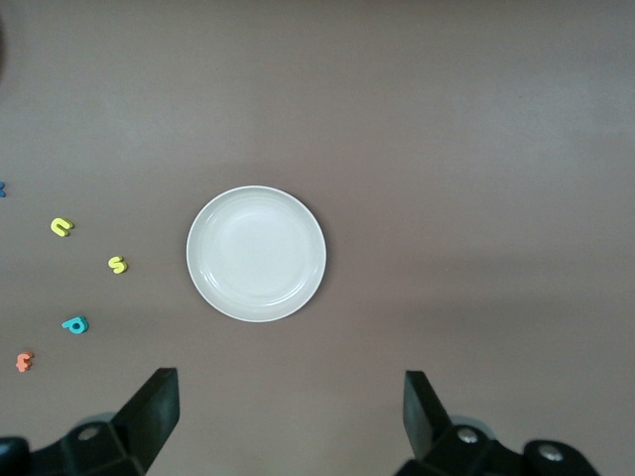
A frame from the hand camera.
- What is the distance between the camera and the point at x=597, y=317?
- approx. 57.9 cm
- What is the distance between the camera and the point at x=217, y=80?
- approx. 53.1 cm
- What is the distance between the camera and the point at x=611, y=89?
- approx. 52.8 cm
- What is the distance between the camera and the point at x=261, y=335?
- approx. 59.0 cm
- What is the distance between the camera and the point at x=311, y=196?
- approx. 55.6 cm
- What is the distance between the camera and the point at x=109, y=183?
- approx. 55.5 cm
